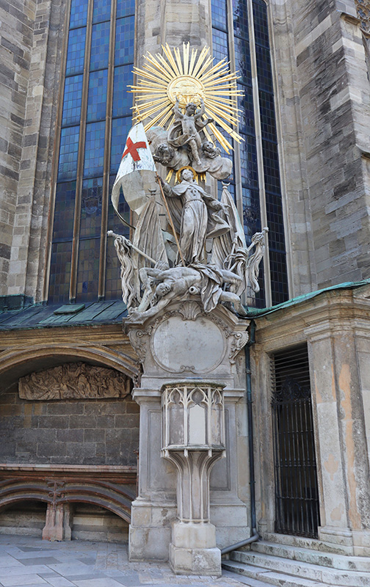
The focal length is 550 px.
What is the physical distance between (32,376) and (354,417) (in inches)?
273

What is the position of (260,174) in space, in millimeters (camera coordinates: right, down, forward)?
(1918, -2993, 13992)

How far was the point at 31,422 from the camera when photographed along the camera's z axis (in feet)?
37.9

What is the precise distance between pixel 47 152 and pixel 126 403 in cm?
709

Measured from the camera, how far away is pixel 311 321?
8.05 meters

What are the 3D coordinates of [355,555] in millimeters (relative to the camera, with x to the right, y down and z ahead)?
(2043, 3133, 6637)

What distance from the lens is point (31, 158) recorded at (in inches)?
559

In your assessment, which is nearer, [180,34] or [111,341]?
[111,341]

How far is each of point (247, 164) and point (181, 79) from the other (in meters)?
3.59

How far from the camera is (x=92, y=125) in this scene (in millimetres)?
14297

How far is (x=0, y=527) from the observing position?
35.8 ft

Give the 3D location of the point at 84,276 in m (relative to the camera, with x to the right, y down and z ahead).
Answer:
(-2.38, -0.39, 13.07)

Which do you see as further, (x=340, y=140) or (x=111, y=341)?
(x=340, y=140)

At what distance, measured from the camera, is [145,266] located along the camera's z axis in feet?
31.7

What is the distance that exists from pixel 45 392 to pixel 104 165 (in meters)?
5.74

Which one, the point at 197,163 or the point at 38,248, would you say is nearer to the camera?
the point at 197,163

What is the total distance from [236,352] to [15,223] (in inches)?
294

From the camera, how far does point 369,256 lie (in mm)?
11922

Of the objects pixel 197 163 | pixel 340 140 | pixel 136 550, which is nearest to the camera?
pixel 136 550

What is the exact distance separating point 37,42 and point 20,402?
10.1 metres

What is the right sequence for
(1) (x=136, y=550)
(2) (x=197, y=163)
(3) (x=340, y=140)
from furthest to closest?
1. (3) (x=340, y=140)
2. (2) (x=197, y=163)
3. (1) (x=136, y=550)

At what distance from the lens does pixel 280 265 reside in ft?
44.6

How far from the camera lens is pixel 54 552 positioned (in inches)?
340
